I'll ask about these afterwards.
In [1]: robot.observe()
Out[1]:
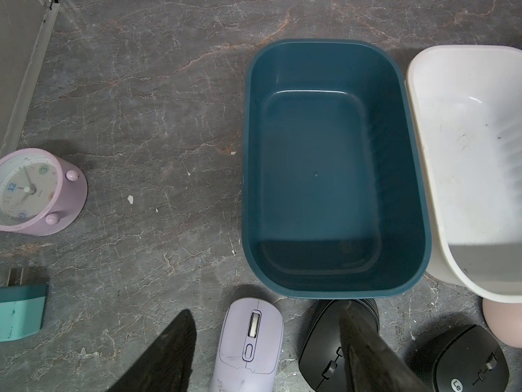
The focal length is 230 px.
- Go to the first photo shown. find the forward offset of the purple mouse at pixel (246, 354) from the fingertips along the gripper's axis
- 5.7 cm
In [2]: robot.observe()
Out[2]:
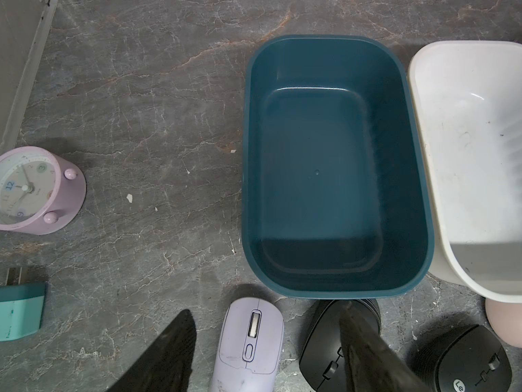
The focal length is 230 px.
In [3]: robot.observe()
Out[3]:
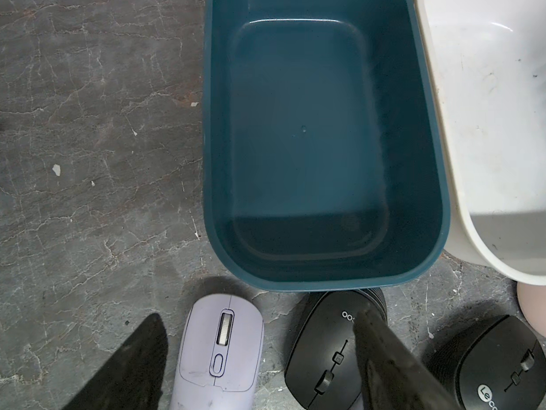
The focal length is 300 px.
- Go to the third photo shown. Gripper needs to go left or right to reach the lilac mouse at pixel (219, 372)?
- left
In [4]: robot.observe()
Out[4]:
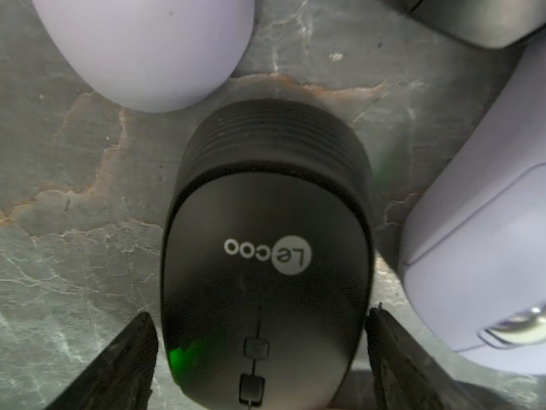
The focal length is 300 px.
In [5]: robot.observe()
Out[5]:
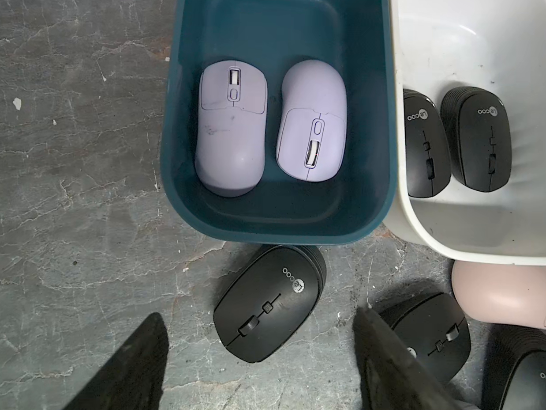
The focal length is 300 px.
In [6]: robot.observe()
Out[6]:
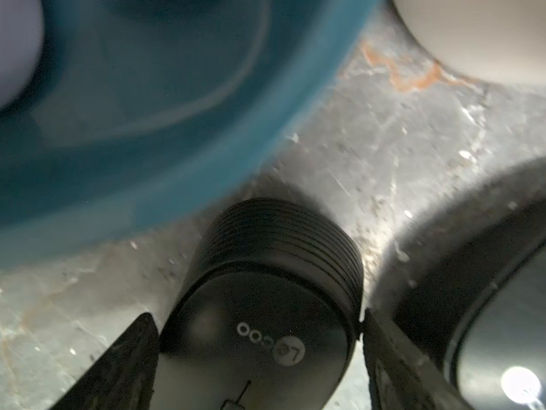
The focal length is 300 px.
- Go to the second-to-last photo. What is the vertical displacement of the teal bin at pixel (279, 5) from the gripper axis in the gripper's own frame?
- up: 8.9 cm
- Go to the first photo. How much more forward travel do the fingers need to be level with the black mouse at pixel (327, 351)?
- 6.4 cm
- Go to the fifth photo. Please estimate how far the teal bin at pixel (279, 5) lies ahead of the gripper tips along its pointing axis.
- 27.4 cm
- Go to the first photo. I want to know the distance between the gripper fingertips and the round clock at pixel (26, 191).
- 29.8 cm
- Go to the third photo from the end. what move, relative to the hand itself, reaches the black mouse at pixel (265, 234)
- right: 0.1 cm, up: 4.3 cm, back: 0.6 cm
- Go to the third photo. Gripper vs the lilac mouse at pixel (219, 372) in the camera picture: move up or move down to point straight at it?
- down
